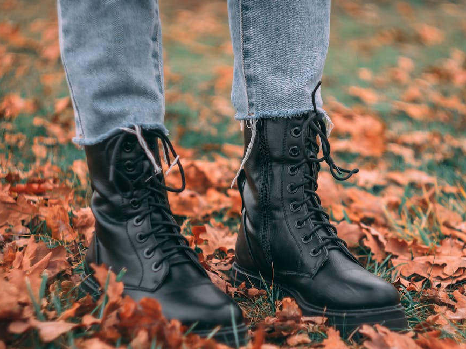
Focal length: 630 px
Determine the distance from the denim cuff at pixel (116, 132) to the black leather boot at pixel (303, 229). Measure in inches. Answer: I'd say 10.0 in.
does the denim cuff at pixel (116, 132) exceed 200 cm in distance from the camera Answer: no
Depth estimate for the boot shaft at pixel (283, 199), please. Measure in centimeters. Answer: 79.2 cm, roughly.
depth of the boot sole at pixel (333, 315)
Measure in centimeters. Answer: Depth: 74.5 cm.
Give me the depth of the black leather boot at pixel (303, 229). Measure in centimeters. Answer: Depth: 78.5 cm.
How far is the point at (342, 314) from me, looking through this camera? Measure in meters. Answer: Around 0.736 m.
